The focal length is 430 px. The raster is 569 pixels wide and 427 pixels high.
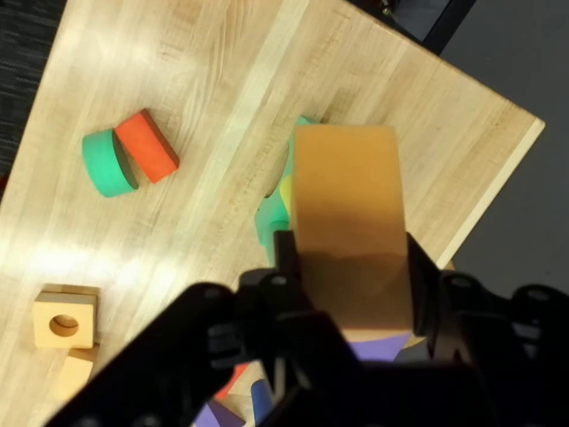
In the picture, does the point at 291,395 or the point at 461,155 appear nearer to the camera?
the point at 291,395

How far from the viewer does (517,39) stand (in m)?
1.609

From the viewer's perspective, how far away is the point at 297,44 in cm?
50.6

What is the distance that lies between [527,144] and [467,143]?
8.8 centimetres

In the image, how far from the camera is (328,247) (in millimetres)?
152

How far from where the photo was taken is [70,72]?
1.582ft

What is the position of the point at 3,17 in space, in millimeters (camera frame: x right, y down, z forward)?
(-806, -564, 1218)

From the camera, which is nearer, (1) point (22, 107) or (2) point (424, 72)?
(2) point (424, 72)

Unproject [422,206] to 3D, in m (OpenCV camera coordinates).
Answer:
(0.195, -0.010, 0.625)

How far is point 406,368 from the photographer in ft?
0.312

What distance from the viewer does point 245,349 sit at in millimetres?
117

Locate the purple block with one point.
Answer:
[378, 349]

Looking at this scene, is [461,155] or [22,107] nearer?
[461,155]

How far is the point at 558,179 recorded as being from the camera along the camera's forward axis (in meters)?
1.901

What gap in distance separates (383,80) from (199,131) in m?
0.234

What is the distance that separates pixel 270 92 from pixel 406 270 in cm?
41.1

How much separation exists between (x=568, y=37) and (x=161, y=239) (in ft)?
5.711

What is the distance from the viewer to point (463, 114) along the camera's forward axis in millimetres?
578
